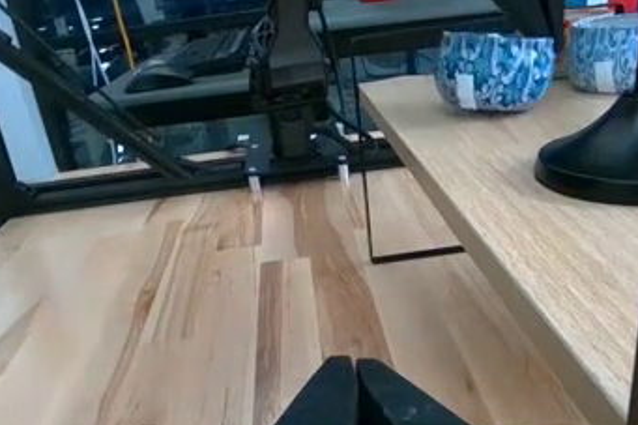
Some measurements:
Which side of centre would the blue patterned bowl @ [494, 68] appear on in a copy of this photo wrongly mirrored left-to-right twice, right or left?
right
What sign is the blue patterned bowl @ [494, 68]'s horizontal offset from centre if leftward counts as positive, positive or negative?
negative
